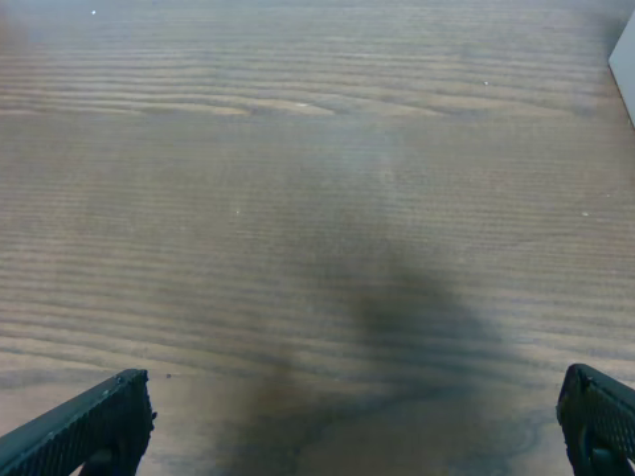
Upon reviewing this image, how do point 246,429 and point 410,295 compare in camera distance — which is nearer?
point 246,429

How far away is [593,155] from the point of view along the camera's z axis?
0.838 ft

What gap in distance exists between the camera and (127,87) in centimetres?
33.6

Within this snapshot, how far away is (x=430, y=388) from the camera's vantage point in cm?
19.0

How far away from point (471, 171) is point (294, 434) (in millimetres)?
179

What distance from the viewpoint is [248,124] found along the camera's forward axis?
29.9 centimetres

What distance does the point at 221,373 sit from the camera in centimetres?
20.4

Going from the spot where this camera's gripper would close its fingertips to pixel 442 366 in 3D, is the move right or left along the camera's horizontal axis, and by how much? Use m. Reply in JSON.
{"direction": "right", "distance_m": 0.052}

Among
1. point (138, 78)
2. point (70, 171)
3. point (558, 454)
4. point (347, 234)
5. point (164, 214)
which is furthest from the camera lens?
point (138, 78)

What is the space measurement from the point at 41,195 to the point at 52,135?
0.06m

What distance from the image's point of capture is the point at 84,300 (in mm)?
234

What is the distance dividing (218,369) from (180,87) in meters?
0.22

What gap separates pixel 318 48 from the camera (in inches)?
13.49

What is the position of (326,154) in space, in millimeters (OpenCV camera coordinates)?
(6, -54, 277)

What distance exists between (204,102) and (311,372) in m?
0.21

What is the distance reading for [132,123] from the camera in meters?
0.31

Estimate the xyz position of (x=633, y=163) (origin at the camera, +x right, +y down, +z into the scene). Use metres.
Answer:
(0.194, -0.046, 0.249)

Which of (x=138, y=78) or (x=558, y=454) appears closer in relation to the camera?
(x=558, y=454)

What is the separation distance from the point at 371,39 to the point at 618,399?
0.33 meters

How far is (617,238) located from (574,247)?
0.082ft

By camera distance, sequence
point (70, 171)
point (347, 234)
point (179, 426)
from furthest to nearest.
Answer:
point (70, 171), point (347, 234), point (179, 426)

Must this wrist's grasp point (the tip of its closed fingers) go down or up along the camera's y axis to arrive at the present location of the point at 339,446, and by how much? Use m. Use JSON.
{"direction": "down", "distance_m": 0.055}

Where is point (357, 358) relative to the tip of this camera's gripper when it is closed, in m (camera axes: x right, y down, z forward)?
(0.014, 0.023, 0.106)

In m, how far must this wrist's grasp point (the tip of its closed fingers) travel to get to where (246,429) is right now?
0.11

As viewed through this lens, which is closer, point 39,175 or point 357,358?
point 357,358

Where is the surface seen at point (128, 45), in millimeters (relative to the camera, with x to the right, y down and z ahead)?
(-157, -161, 369)

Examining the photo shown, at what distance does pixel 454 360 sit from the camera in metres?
0.20
